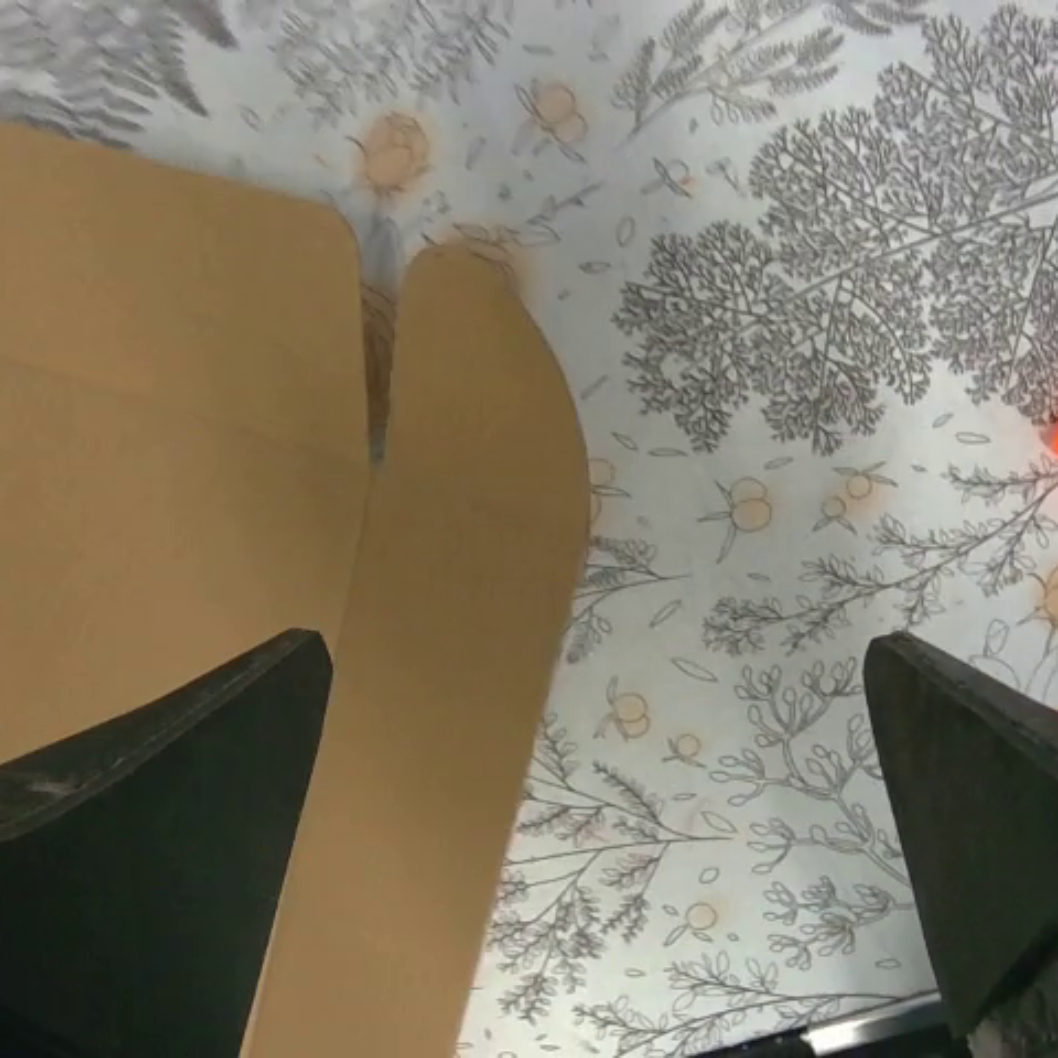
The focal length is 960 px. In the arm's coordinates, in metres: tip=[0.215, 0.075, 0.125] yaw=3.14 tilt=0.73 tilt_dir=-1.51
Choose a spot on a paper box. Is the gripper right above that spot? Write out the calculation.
Paper box: pixel (25, 486)
Spot straight below the gripper: (626, 540)
Error right in the picture: about -0.171 m
Error up in the picture: about 0.016 m
Picture right, in the arm's axes = (cos(yaw), sin(yaw)) = (cos(3.14), sin(3.14)) = (-1.000, 0.002)
Picture up, in the arm's axes = (-sin(yaw), cos(yaw)) = (-0.002, -1.000)
Move = error right * picture right + error up * picture up = -0.171 * (-1.000, 0.002) + 0.016 * (-0.002, -1.000) = (0.171, -0.016) m
Target = tip + move = (0.215, 0.075) + (0.171, -0.016) = (0.386, 0.059) m
Distance to move = sqrt(0.171^2 + (-0.016)^2) = 0.172 m
Lined up (within 0.02 m)? 0.172 >= 0.02, so no
